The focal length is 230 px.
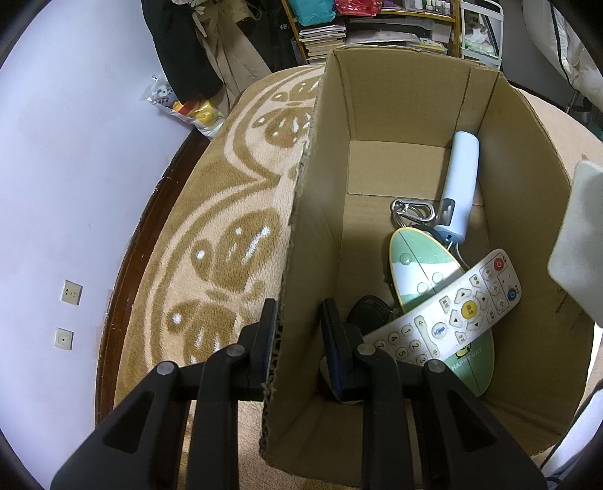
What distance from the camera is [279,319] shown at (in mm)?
76

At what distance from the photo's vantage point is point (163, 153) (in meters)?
0.92

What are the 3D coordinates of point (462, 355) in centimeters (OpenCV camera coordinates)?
(11.1, 7.4, 11.5)

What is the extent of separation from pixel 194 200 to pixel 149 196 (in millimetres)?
852

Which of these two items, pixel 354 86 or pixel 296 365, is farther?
pixel 354 86

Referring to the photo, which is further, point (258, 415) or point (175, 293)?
point (175, 293)

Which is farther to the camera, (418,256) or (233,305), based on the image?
(233,305)

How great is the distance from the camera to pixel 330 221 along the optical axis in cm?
14.0

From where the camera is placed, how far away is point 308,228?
9.7 centimetres

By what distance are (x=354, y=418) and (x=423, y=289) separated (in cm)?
10.7

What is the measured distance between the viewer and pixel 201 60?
2.057 ft

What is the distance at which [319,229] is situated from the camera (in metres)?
0.12

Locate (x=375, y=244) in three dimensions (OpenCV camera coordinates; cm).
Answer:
(6.1, -0.2, 18.0)

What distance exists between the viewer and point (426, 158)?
195 millimetres

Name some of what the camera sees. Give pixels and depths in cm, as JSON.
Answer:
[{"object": "white cylinder", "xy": [461, 185], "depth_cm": 15.1}, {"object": "white remote", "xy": [452, 313], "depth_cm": 11.7}, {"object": "cardboard box", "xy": [410, 105], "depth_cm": 16.3}, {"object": "carabiner", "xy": [412, 212], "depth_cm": 17.9}, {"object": "green oval board", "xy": [414, 264], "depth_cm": 14.6}]

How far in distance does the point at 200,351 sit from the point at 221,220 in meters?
0.15

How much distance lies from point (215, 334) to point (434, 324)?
0.624ft

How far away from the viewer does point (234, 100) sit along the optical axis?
868mm
